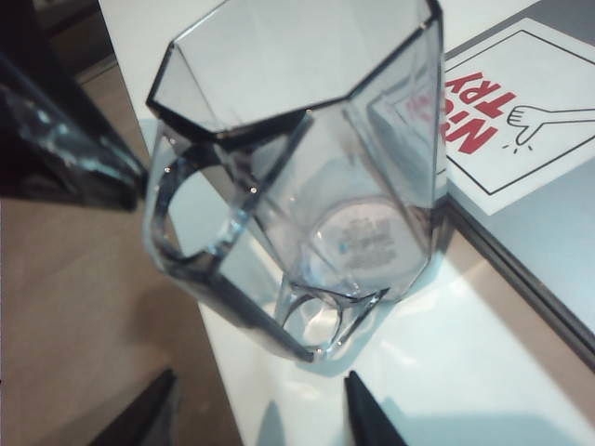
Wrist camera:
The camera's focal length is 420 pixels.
> If you measured from the camera, how much farther would the spot at [122, 381] be than the spot at [464, 273]? A rough figure will do.
roughly 959 mm
> Camera distance of the white sticker seen at [521, 103]? A rough figure will do.
roughly 181 mm
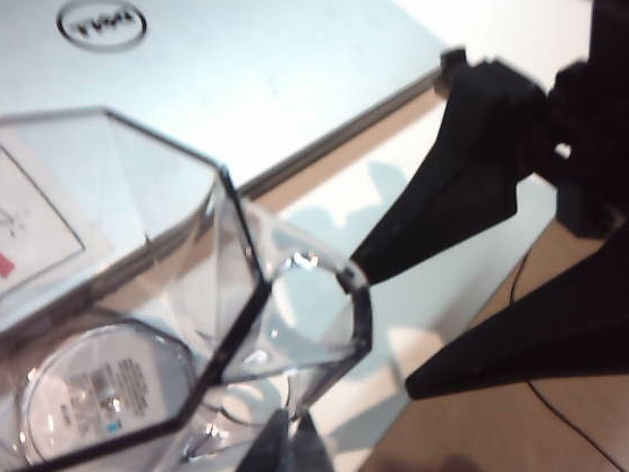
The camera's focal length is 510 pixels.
> If you measured from the camera, how much farther would the round Dell logo seen at [101, 23] be than the spot at [332, 321]? A rough figure will do.
roughly 35 mm
> Camera distance of the spot at [486, 140]? A rough figure will do.
roughly 165 mm
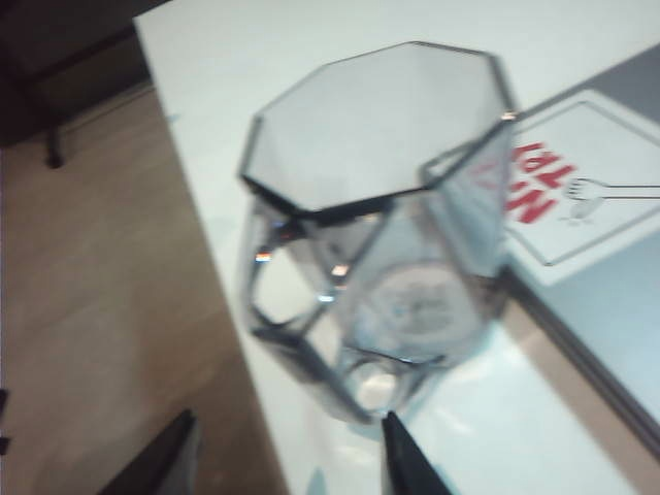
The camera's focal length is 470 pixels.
> Camera distance of the spot at [172, 378]? A rough figure will do.
roughly 1198 mm
